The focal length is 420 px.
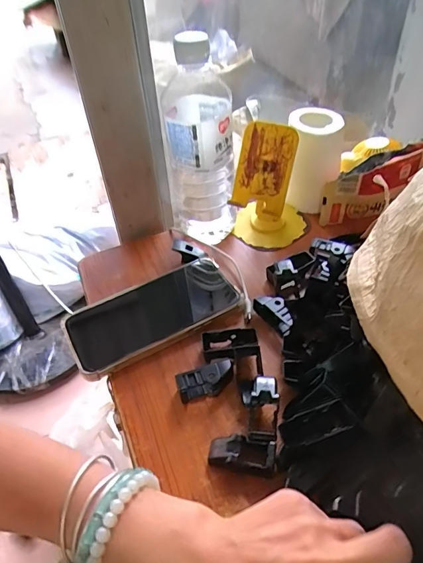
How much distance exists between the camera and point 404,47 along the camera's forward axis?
983 millimetres

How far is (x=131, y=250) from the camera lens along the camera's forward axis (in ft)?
1.608

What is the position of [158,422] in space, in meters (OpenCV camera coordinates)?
(-0.043, 0.115, 0.340)

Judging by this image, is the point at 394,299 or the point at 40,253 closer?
the point at 394,299

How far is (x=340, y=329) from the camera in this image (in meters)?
0.362

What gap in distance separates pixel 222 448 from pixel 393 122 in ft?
3.490

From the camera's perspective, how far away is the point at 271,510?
22.7 cm

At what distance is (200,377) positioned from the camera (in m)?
0.348

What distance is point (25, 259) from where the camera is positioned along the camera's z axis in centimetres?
112.6

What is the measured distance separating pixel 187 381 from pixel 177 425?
0.036 m

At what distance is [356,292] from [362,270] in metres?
0.018

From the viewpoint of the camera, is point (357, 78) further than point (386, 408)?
Yes

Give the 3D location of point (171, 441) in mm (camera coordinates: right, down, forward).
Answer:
(-32, 127, 330)

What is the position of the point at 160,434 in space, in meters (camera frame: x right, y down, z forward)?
(-0.041, 0.123, 0.333)

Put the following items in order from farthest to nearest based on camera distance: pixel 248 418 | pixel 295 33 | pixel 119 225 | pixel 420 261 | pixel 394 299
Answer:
1. pixel 295 33
2. pixel 119 225
3. pixel 248 418
4. pixel 394 299
5. pixel 420 261

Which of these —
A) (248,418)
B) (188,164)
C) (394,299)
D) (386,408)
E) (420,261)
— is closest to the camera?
(420,261)

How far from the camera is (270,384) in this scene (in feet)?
1.085

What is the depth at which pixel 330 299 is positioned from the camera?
38.6cm

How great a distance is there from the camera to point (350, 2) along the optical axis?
1070mm

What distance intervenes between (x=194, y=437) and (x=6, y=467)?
137 millimetres

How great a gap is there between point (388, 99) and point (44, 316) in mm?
1081

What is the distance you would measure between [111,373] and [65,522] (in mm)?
147

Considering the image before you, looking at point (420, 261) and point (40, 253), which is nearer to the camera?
point (420, 261)
